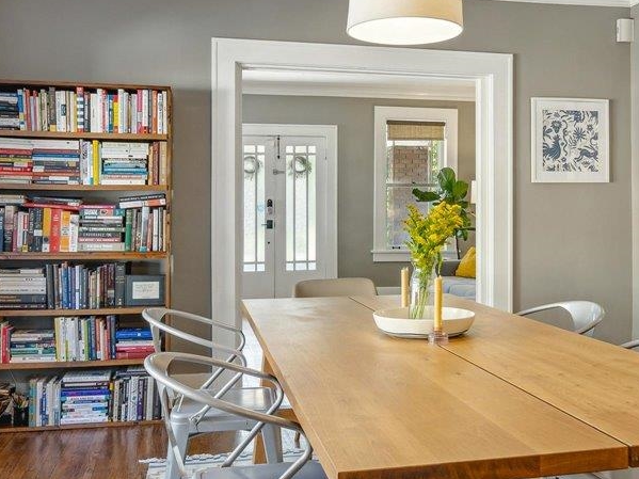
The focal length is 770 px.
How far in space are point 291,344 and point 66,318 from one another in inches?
89.8

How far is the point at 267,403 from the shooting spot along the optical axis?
2675 millimetres

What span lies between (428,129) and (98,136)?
4904 millimetres

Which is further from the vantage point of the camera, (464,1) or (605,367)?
(464,1)

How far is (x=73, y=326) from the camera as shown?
13.4ft

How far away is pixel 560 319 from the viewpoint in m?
3.75

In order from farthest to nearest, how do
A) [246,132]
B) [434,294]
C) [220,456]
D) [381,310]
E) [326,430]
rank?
[246,132], [220,456], [381,310], [434,294], [326,430]

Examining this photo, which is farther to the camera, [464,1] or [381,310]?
[464,1]

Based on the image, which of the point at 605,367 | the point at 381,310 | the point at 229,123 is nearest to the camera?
the point at 605,367

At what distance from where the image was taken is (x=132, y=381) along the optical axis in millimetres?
4136

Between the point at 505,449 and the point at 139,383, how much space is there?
3213 millimetres

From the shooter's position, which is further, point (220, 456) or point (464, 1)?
point (464, 1)

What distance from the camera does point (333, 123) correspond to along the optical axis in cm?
812

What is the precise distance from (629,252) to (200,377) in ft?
10.3

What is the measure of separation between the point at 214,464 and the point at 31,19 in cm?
260

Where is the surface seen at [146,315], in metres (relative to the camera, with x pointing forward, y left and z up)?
(2.65, 0.58, -0.25)

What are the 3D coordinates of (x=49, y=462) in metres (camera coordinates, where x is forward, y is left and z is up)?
(3.54, 1.19, -0.98)

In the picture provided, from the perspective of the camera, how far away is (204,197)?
14.7ft

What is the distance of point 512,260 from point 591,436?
3636 mm

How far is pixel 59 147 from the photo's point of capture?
13.3 ft

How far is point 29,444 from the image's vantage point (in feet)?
12.6

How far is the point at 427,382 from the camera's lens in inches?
65.9

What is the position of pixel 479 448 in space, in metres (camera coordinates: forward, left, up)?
(1.21, -0.25, -0.33)
